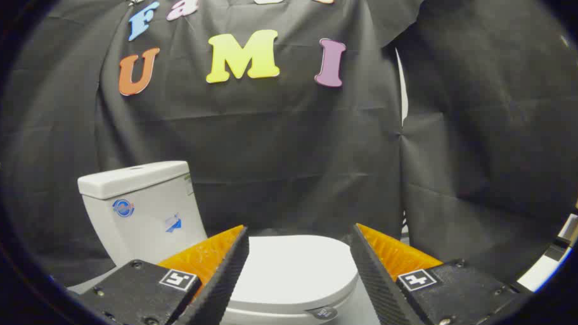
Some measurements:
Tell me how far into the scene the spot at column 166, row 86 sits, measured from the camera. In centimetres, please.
Roughly 91.6 centimetres from the viewpoint.

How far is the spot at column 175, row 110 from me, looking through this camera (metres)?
Somewhere near 0.959 metres.

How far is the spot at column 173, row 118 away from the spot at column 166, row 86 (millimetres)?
Somewhere around 219 millimetres.

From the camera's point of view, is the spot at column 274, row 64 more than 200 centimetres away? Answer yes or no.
No

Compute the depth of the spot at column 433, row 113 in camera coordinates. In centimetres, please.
Roughly 64.4 centimetres from the viewpoint.

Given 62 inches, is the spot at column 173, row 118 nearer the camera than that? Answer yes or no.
Yes

